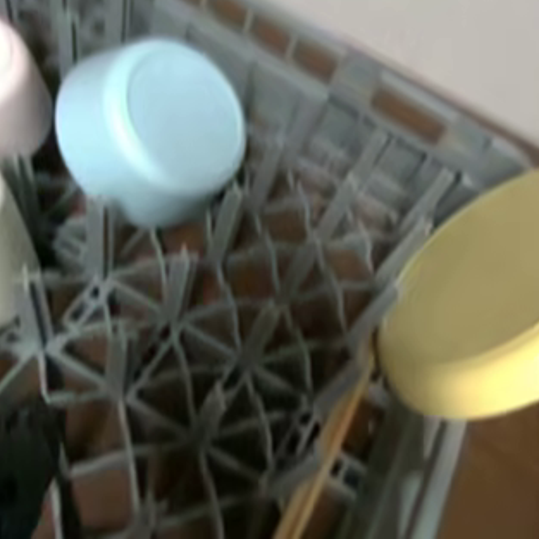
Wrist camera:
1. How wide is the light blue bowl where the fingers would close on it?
11.1 cm.
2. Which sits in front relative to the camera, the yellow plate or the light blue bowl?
The yellow plate.
